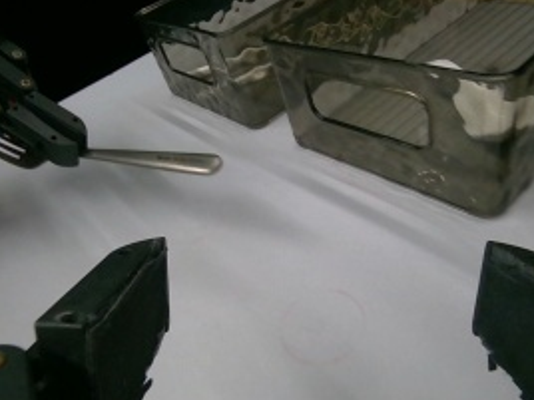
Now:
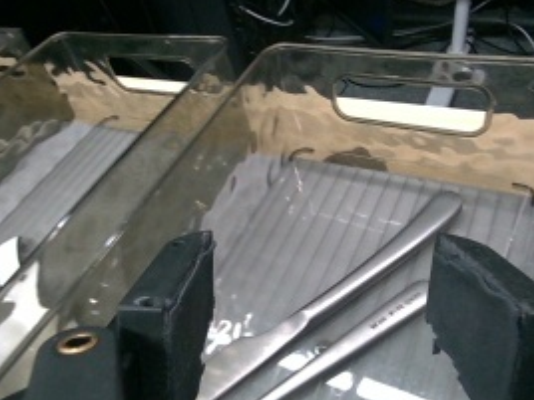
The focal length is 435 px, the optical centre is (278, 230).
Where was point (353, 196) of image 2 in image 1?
out of view
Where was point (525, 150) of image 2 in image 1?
out of view
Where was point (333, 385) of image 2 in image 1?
out of view
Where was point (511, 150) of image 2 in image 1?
out of view
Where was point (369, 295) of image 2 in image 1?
out of view
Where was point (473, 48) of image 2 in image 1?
out of view
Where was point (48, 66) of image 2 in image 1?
out of view
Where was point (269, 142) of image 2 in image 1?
out of view
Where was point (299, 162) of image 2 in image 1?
out of view
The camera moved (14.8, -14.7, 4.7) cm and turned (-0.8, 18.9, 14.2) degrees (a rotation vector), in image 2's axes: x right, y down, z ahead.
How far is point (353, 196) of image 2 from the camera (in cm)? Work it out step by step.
Match in image 1: out of view, so can't triangulate
Estimated depth ≈ 26.0 cm
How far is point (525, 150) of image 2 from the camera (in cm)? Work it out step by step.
Match in image 1: out of view, so can't triangulate
Estimated depth ≈ 22.2 cm
